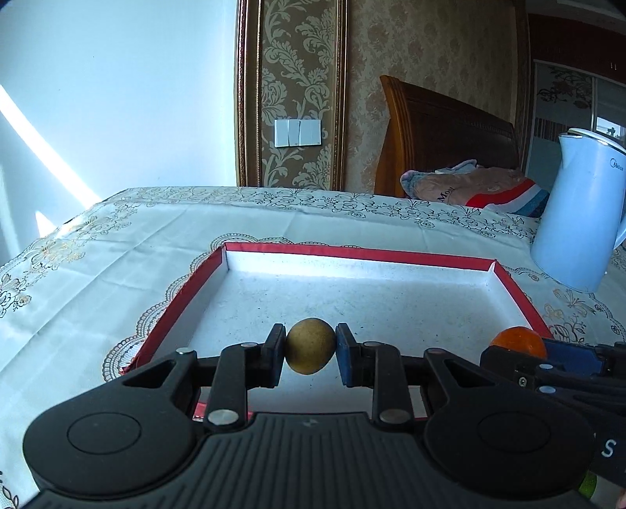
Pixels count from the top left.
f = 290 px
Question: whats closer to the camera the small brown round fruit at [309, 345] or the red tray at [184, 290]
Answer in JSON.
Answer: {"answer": "small brown round fruit"}

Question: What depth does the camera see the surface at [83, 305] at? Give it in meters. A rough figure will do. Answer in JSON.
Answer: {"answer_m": 0.25}

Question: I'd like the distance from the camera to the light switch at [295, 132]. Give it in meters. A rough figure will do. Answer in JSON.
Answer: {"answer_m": 0.89}

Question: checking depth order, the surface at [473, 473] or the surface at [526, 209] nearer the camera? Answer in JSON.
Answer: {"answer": "surface at [473, 473]"}

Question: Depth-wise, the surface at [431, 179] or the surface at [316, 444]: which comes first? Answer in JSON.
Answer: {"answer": "surface at [316, 444]"}

